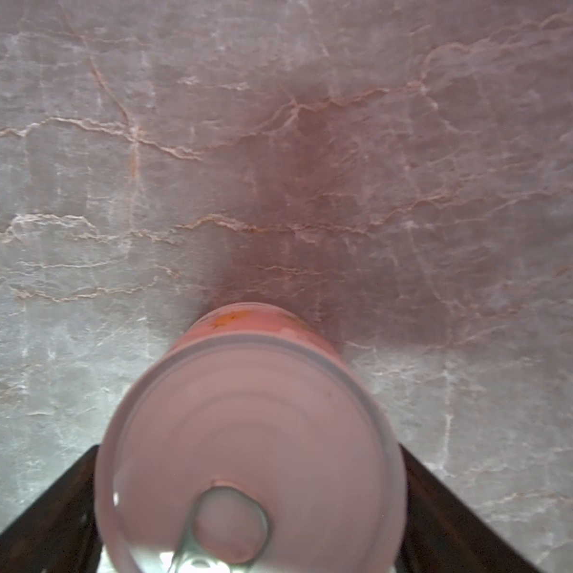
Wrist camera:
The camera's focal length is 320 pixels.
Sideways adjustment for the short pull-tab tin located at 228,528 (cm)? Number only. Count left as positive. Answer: 0.3
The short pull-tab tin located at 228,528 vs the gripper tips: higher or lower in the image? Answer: lower
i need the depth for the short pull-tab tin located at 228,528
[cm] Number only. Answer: 7.4
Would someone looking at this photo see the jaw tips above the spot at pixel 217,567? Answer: yes
